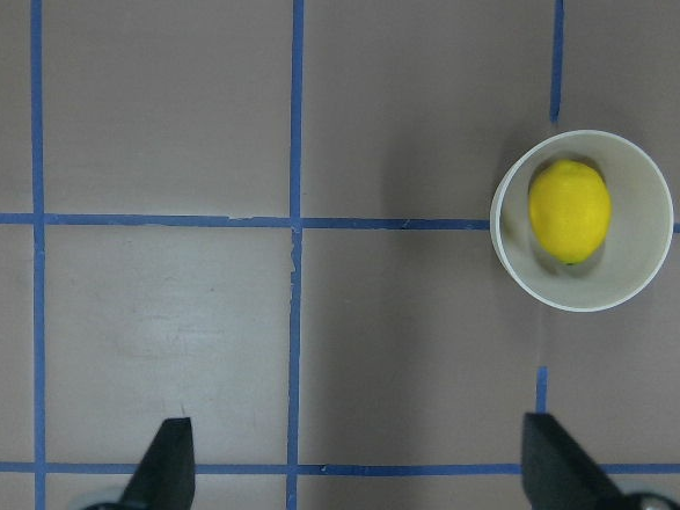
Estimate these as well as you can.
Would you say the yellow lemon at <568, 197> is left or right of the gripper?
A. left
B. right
B
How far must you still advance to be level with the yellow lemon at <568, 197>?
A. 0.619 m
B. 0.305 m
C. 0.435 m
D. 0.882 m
B
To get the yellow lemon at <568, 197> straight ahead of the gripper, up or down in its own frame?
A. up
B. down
A
